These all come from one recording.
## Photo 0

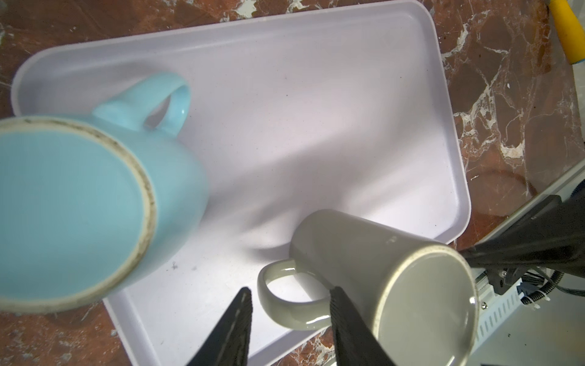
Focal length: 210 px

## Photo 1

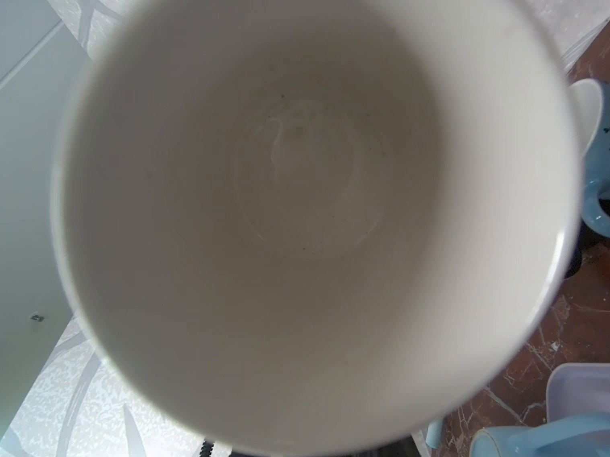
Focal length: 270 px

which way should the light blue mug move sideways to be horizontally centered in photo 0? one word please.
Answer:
right
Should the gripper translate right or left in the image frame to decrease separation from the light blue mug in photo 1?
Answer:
right
